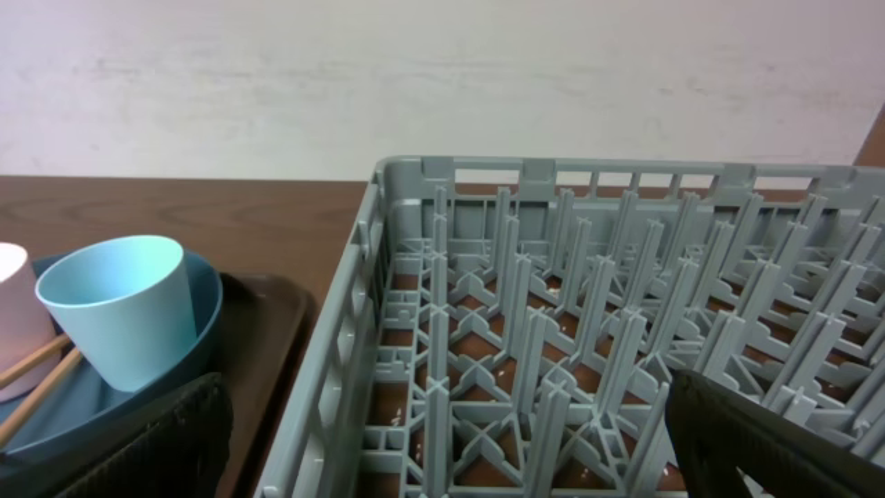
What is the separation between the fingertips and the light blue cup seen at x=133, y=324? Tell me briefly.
I estimate 9.5 inches.
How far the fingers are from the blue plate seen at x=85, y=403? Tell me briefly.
12.0 inches, roughly.
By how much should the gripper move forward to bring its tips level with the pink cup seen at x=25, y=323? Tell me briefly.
6.2 inches in the pointing direction.
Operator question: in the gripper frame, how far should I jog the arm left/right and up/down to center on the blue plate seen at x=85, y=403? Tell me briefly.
Go 9.0 inches left and 5.5 inches down.
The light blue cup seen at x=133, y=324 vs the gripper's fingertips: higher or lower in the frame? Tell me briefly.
In the frame, the light blue cup seen at x=133, y=324 appears higher than the gripper's fingertips.
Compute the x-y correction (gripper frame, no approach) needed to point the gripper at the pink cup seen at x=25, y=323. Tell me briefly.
Shift 10.1 inches left and 3.4 inches down.
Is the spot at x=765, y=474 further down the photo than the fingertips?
Yes.
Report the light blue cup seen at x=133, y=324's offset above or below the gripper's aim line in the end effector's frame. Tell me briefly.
Move 3.0 inches down.
